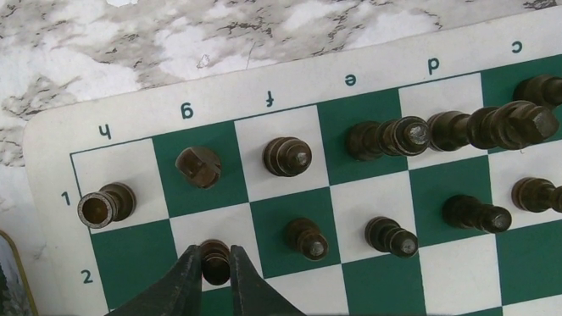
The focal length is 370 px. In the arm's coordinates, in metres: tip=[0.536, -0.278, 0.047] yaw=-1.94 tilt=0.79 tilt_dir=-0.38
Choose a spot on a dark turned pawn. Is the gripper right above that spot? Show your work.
Dark turned pawn: pixel (388, 238)
Going straight down, the gripper lands at: (217, 244)
Offset right in the image ≈ 0.071 m
Offset up in the image ≈ 0.006 m
Image right, in the arm's axes = (cos(yaw), sin(yaw)) = (cos(-1.94), sin(-1.94)) = (-0.361, -0.933)
Image up, in the arm's axes = (-sin(yaw), cos(yaw)) = (0.933, -0.361)
Move = offset right · image right + offset up · image up = 0.071 · (-0.361, -0.933) + 0.006 · (0.933, -0.361) = (-0.020, -0.068) m
Goal = tip + move = (0.536, -0.278) + (-0.020, -0.068) = (0.516, -0.346) m
Length of the move = √((-0.020)² + (-0.068)²) = 0.071 m
Lined up (within 0.02 m)? 0.071 ≥ 0.02, so no
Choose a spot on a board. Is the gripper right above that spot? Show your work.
Board: pixel (506, 279)
Going straight down, the gripper lands at: (217, 244)
Offset right in the image ≈ 0.138 m
Offset up in the image ≈ -0.018 m
Image right, in the arm's axes = (cos(yaw), sin(yaw)) = (cos(-1.94), sin(-1.94)) = (-0.361, -0.933)
Image up, in the arm's axes = (-sin(yaw), cos(yaw)) = (0.933, -0.361)
Move = offset right · image right + offset up · image up = 0.138 · (-0.361, -0.933) + (-0.018) · (0.933, -0.361) = (-0.067, -0.122) m
Goal = tip + move = (0.536, -0.278) + (-0.067, -0.122) = (0.469, -0.400) m
Length of the move = √((-0.067)² + (-0.122)²) = 0.139 m
Lined up (within 0.02 m)? 0.139 ≥ 0.02, so no
